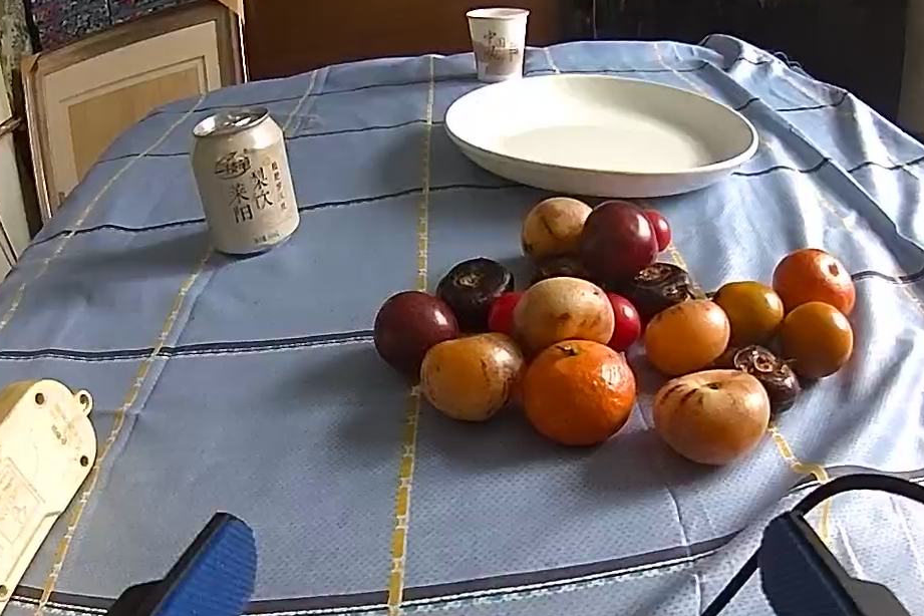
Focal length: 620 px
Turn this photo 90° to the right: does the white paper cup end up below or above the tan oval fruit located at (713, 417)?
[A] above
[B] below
[A]
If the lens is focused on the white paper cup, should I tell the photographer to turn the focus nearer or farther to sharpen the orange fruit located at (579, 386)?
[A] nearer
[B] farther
[A]
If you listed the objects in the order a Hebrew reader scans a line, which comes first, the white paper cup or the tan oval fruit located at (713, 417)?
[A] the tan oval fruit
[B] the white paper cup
[A]
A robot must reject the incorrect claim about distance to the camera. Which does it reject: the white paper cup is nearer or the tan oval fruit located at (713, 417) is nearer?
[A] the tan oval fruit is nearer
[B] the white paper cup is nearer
[B]
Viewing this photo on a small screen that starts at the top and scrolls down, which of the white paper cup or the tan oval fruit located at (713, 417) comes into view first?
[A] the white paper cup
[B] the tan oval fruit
[A]
